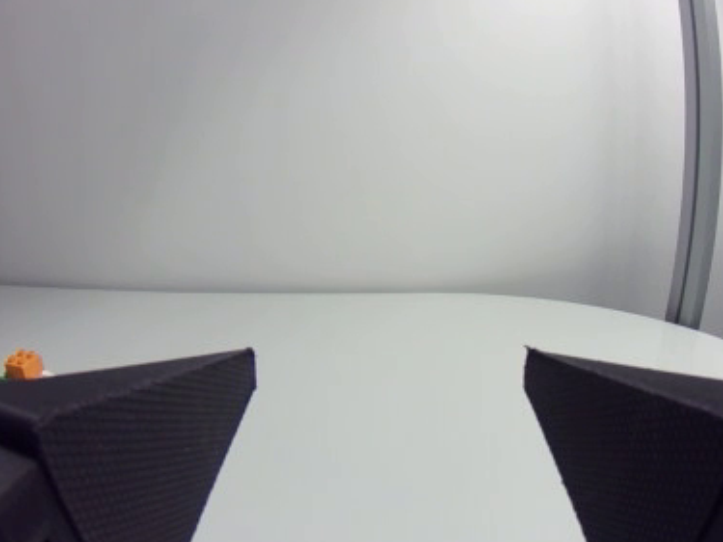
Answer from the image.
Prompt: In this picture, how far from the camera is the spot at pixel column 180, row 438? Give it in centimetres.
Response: about 7.5 cm

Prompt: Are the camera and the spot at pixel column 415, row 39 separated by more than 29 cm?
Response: yes

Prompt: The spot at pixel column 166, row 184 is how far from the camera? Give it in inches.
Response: about 29.9 in

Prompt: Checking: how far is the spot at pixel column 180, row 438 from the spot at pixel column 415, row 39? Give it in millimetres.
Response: about 763 mm

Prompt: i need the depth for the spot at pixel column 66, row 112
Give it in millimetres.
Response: about 713 mm

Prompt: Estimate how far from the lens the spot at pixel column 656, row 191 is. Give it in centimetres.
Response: about 76.0 cm

